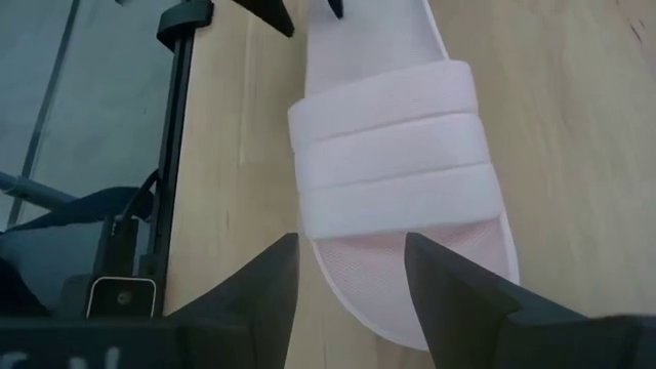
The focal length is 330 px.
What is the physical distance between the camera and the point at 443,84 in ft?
0.485

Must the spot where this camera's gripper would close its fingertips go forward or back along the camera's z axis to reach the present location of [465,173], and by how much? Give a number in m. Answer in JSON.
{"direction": "forward", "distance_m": 0.033}

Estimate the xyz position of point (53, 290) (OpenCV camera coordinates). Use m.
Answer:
(-0.453, 0.174, 0.547)

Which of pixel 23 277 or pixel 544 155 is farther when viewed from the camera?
pixel 23 277

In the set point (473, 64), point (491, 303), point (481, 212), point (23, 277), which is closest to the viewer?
point (491, 303)

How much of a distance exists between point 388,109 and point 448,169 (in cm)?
3.8

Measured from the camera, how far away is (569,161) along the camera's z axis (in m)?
0.171

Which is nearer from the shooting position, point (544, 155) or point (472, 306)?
point (472, 306)

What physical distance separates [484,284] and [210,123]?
9.73 inches

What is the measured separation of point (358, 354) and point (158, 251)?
0.162 m

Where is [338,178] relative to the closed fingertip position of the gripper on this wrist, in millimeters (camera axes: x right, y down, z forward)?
(-4, -22, 47)

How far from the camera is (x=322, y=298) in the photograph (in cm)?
19.5

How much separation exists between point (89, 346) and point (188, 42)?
1.091 ft

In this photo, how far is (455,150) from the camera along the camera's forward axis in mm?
144

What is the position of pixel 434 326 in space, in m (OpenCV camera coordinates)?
(0.028, 0.036, 0.085)

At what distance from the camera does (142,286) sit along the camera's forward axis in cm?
22.3

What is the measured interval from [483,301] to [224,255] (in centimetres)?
19.3

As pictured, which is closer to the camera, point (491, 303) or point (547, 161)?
point (491, 303)

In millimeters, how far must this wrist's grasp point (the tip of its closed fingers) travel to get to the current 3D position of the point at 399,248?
57

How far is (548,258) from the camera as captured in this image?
0.161 meters

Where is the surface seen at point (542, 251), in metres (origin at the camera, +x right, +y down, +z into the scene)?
(0.108, 0.033, 0.163)

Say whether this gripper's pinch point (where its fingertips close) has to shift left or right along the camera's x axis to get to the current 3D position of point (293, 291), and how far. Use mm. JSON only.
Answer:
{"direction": "left", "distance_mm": 19}

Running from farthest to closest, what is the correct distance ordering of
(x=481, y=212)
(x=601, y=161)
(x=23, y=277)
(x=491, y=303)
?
1. (x=23, y=277)
2. (x=601, y=161)
3. (x=481, y=212)
4. (x=491, y=303)

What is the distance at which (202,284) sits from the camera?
227 millimetres

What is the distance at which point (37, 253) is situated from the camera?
0.566 meters

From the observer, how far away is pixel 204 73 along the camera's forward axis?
0.290 m
